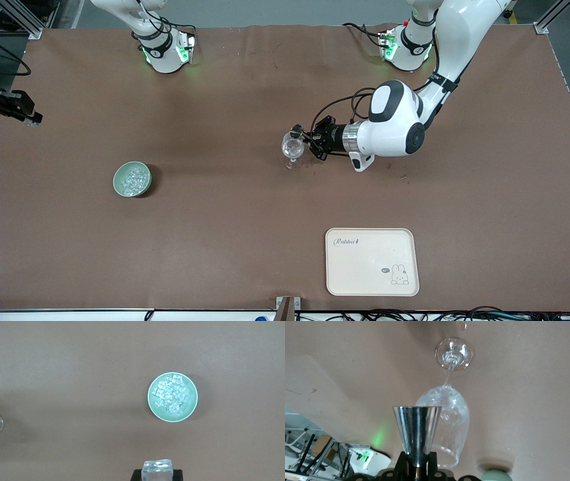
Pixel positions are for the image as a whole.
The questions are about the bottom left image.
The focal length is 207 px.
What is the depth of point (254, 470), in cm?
61.7
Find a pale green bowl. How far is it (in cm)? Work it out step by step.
Location: (193, 398)
Opposite edges: (147, 397), (198, 397)
Size in pixels = 198 - 147 = 51 px
Physical size ≈ 13.7 cm
Depth = focal length × physical size / size in pixels = 207 × 13.7 / 51 = 55.6 cm
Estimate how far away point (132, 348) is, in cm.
59.2
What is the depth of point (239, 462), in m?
0.617
